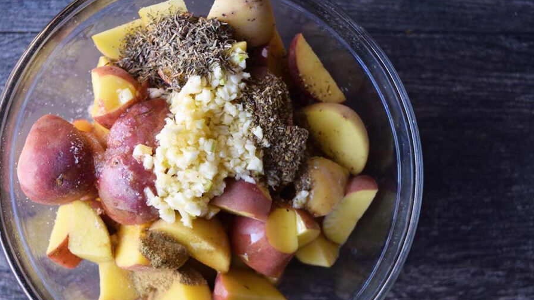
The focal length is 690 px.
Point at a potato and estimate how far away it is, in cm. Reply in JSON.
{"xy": [55, 162], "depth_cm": 37.1}
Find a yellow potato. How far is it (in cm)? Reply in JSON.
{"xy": [200, 241], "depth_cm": 37.9}
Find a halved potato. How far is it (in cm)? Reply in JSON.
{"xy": [338, 134], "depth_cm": 40.2}
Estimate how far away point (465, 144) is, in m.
0.47
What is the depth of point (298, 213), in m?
0.39
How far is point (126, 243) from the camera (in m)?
0.39
